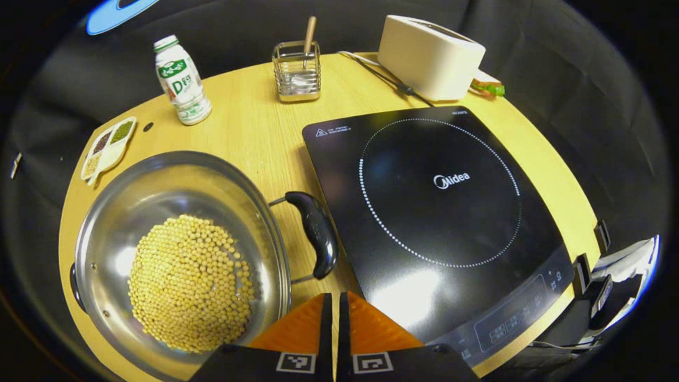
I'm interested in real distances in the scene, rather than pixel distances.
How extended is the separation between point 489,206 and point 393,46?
39.2 cm

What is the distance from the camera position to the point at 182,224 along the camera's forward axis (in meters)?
0.22

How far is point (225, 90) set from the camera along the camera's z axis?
397 mm

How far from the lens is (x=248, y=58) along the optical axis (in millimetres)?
486

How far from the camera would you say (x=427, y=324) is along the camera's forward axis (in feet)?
0.45

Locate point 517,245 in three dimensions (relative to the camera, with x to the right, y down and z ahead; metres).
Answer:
(0.185, 0.062, 0.169)

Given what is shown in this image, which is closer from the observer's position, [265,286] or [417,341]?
[417,341]

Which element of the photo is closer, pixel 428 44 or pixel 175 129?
pixel 428 44

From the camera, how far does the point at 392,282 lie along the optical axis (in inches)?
6.26

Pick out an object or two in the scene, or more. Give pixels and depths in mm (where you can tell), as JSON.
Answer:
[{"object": "spoon", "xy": [310, 35], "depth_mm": 311}, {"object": "wooden table", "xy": [245, 121], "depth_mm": 334}, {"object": "white toaster", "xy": [433, 55], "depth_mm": 276}, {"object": "small bottle", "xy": [182, 79], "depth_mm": 245}, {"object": "sandwich", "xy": [489, 88], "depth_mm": 370}, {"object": "small divided dish", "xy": [109, 147]}]

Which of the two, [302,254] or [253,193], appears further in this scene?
[302,254]

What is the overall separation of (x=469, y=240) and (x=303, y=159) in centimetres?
22.3

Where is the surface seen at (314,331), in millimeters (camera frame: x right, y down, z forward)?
(-12, 76, 86)

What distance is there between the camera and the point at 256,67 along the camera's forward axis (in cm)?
46.1

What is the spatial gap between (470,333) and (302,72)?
18.13 inches

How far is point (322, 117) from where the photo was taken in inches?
13.39

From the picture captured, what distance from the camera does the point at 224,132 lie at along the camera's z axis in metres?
0.32

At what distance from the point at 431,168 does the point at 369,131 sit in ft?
0.27
